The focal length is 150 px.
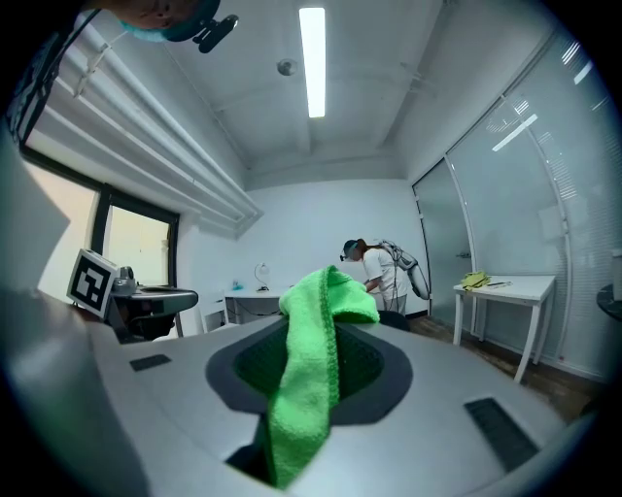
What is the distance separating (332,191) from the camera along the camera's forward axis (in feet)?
7.955

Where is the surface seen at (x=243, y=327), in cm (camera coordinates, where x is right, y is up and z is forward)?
(-4.1, -5.1, 7.8)

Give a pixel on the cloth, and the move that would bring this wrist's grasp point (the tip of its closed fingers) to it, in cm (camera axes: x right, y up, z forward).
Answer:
[309,374], offset (0.6, -2.5, -3.6)

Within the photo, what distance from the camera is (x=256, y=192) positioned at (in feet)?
8.268

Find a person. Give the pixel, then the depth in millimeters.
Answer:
[380, 274], 1309 millimeters

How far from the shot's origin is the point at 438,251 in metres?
1.869

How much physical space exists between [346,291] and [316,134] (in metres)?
3.131

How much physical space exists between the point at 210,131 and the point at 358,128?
8.206 ft

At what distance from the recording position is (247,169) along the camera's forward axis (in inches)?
103.47

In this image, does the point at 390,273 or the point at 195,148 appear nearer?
the point at 195,148

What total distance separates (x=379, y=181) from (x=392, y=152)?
0.865 metres

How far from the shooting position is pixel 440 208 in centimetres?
173.1

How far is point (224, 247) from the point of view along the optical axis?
2041 mm

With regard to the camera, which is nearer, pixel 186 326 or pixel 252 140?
pixel 186 326

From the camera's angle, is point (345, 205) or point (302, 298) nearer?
point (302, 298)

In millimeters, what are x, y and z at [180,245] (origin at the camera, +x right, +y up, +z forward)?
(-1510, -4, 1365)

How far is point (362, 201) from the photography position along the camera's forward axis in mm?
2364

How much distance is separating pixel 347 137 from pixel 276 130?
1.394 metres

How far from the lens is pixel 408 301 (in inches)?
83.36
